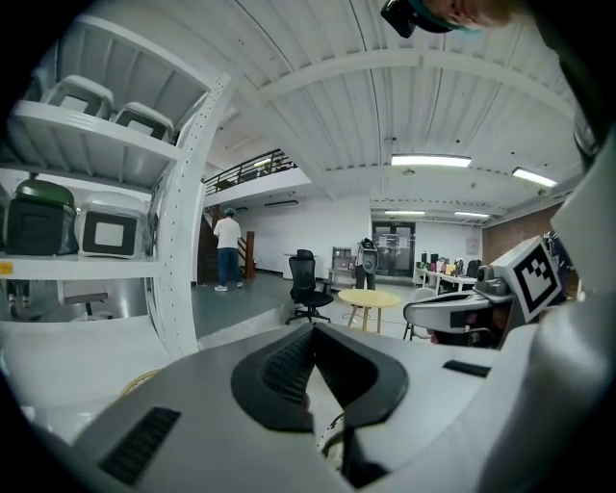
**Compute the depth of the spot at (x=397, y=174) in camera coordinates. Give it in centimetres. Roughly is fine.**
235 centimetres.

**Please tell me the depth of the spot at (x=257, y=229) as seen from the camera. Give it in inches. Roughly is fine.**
196 inches.

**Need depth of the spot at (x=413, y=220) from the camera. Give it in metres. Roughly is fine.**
4.61 metres.

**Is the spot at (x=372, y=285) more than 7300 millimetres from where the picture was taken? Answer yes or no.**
No.

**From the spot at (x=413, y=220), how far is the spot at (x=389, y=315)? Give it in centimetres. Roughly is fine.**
394 centimetres.

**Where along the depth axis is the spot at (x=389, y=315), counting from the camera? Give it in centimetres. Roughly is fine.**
238 centimetres.

